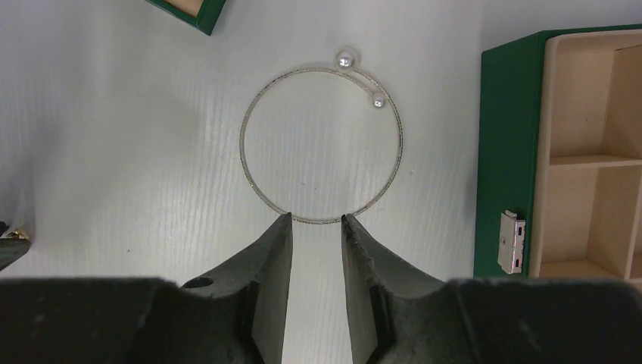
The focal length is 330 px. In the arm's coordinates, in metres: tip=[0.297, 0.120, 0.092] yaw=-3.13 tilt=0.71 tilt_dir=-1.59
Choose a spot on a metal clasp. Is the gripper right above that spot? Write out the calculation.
Metal clasp: pixel (511, 243)
Going straight down, the gripper lands at: (314, 186)
Gap right in the picture ~ 0.113 m
Gap up in the picture ~ -0.024 m
Picture right, in the arm's axes = (cos(yaw), sin(yaw)) = (cos(-3.13), sin(-3.13)) = (-1.000, -0.012)
Picture up, in the arm's axes = (-sin(yaw), cos(yaw)) = (0.012, -1.000)
Move = gap right * picture right + gap up * picture up = 0.113 * (-1.000, -0.012) + (-0.024) * (0.012, -1.000) = (-0.113, 0.023) m
New position = tip + move = (0.297, 0.120) + (-0.113, 0.023) = (0.184, 0.143) m
Length of the move = sqrt((-0.113)**2 + 0.023**2) = 0.115 m
Lined up (within 0.02 m)? 0.115 >= 0.02, so no
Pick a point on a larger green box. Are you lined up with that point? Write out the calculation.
Larger green box: pixel (500, 152)
Going straight down, the gripper lands at: (314, 186)
Gap right in the picture ~ 0.115 m
Gap up in the picture ~ 0.026 m
Picture right, in the arm's axes = (cos(yaw), sin(yaw)) = (cos(-3.13), sin(-3.13)) = (-1.000, -0.012)
Picture up, in the arm's axes = (-sin(yaw), cos(yaw)) = (0.012, -1.000)
Move = gap right * picture right + gap up * picture up = 0.115 * (-1.000, -0.012) + 0.026 * (0.012, -1.000) = (-0.115, -0.027) m
New position = tip + move = (0.297, 0.120) + (-0.115, -0.027) = (0.182, 0.093) m
Length of the move = sqrt((-0.115)**2 + (-0.027)**2) = 0.118 m
Lined up (within 0.02 m)? 0.118 >= 0.02, so no
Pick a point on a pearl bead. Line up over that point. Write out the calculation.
Pearl bead: pixel (346, 58)
Going straight down, the gripper lands at: (314, 186)
Gap right in the picture ~ 0.021 m
Gap up in the picture ~ 0.084 m
Picture right, in the arm's axes = (cos(yaw), sin(yaw)) = (cos(-3.13), sin(-3.13)) = (-1.000, -0.012)
Picture up, in the arm's axes = (-sin(yaw), cos(yaw)) = (0.012, -1.000)
Move = gap right * picture right + gap up * picture up = 0.021 * (-1.000, -0.012) + 0.084 * (0.012, -1.000) = (-0.020, -0.084) m
New position = tip + move = (0.297, 0.120) + (-0.020, -0.084) = (0.277, 0.036) m
Length of the move = sqrt((-0.020)**2 + (-0.084)**2) = 0.086 m
Lined up to begin with (within 0.02 m)? 0.086 >= 0.02, so no
